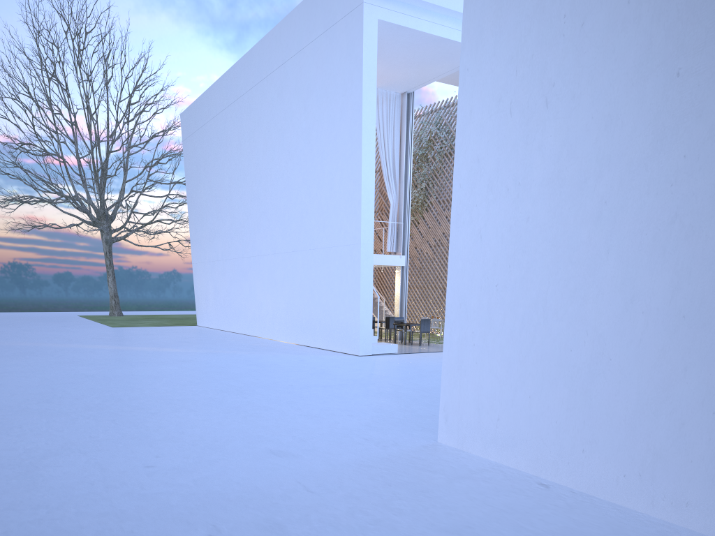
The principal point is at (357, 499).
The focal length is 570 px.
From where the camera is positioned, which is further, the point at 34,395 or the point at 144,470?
the point at 34,395

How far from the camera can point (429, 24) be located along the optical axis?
6855 millimetres

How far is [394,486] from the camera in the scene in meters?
2.58

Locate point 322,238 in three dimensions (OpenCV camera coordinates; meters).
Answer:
(-0.49, -3.65, 8.04)

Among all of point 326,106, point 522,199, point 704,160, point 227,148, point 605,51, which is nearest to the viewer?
point 704,160

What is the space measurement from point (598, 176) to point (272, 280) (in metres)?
8.21

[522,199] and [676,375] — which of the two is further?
[522,199]

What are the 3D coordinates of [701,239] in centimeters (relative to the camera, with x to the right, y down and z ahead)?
(116, -88, 194)

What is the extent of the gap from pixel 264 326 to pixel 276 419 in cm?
703

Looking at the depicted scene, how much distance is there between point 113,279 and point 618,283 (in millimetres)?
18850

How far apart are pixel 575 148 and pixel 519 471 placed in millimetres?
1368

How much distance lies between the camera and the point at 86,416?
3927 mm

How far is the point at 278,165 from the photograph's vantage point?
8.80m

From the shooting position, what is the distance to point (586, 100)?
2.21 m

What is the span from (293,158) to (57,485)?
7.62 meters

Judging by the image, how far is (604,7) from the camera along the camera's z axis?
2.09 meters

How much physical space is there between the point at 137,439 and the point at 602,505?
2513mm

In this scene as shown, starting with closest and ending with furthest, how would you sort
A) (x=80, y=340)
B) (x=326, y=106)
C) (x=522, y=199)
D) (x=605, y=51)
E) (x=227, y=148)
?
1. (x=605, y=51)
2. (x=522, y=199)
3. (x=326, y=106)
4. (x=80, y=340)
5. (x=227, y=148)

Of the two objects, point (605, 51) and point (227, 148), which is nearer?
point (605, 51)

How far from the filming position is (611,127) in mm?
2144

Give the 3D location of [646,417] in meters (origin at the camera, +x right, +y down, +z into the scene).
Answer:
(1.12, -0.31, 2.21)

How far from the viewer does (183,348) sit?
8.50m

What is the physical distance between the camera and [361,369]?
642 cm
